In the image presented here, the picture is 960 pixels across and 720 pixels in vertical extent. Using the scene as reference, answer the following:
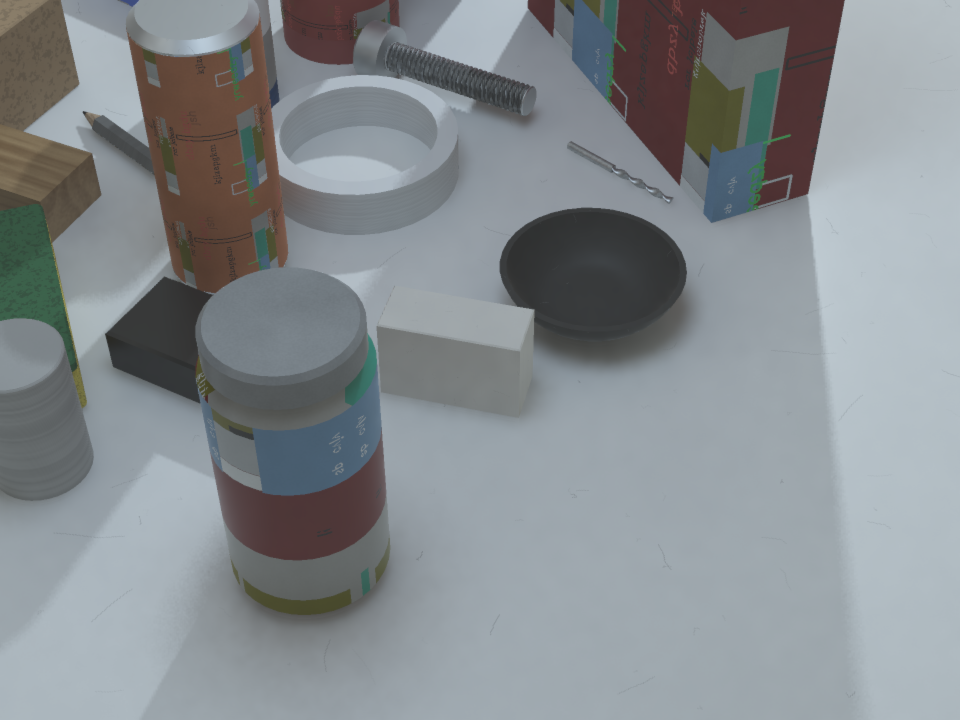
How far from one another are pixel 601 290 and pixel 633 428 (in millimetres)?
80

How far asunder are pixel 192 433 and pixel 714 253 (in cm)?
25.2

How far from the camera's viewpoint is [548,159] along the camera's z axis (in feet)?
2.479

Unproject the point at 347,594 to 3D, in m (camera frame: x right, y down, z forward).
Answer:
(-0.048, 0.085, 0.553)

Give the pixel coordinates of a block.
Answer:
(456,350)

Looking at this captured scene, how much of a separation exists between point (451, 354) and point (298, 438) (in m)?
0.138

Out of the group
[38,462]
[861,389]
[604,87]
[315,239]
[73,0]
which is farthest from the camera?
[73,0]

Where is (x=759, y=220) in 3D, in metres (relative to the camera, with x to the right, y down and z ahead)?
(0.132, -0.066, 0.722)

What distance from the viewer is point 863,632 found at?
21.88 inches

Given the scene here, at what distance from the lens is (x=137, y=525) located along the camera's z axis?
1.943ft

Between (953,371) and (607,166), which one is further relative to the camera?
(607,166)

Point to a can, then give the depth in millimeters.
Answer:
(210,136), 619 millimeters

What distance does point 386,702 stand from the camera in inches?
21.08

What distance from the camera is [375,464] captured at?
52.6 centimetres

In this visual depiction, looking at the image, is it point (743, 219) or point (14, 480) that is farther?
point (743, 219)

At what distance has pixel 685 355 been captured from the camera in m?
0.658

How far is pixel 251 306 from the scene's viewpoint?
496mm

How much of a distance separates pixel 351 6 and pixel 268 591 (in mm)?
360

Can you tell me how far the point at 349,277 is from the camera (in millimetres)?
694
